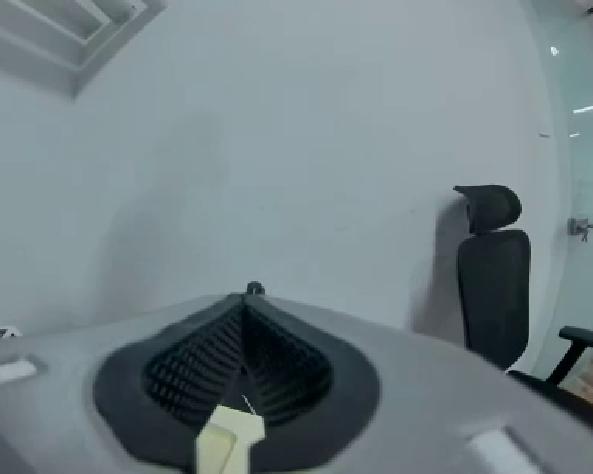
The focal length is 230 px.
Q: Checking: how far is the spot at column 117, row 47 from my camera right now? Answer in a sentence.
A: Looking through the camera, the spot at column 117, row 47 is about 0.707 meters away.
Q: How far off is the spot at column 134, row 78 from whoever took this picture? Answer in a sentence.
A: The distance from the camera to the spot at column 134, row 78 is 0.752 meters.
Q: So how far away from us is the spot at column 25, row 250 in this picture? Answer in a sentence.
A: The range from the camera to the spot at column 25, row 250 is 0.643 meters.
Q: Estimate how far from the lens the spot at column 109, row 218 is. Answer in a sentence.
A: The distance from the camera to the spot at column 109, row 218 is 0.862 meters.
